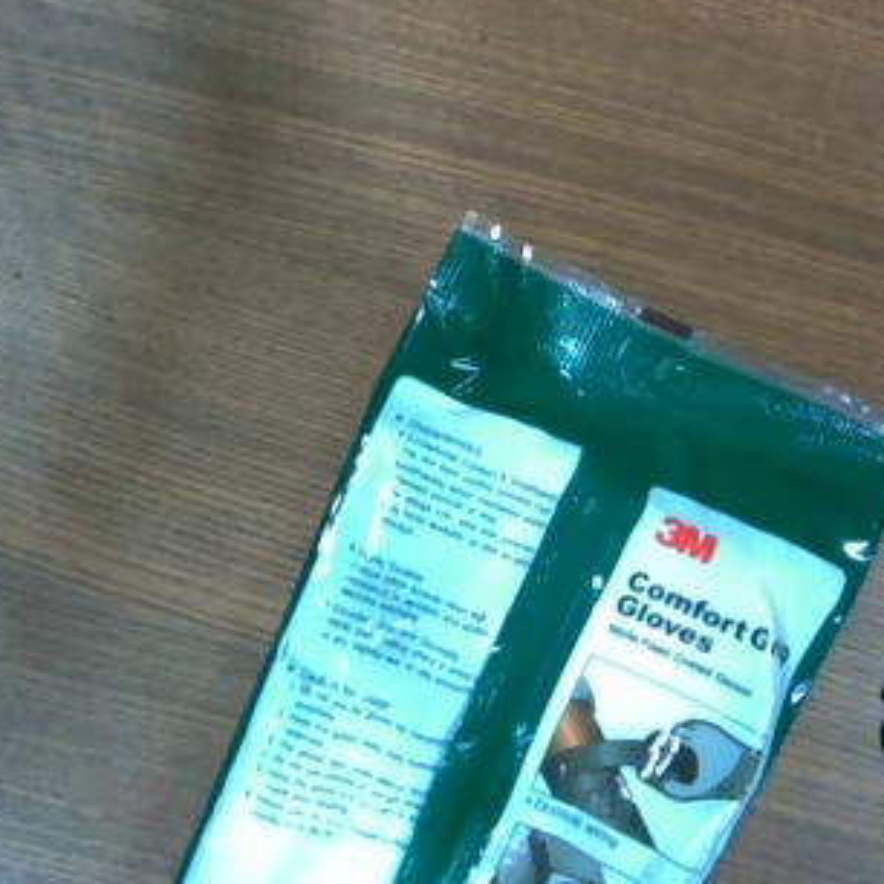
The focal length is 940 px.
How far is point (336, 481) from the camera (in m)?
0.253
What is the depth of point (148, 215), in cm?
25.4
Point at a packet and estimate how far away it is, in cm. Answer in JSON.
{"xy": [616, 495], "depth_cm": 24.2}
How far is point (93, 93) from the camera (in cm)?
25.5
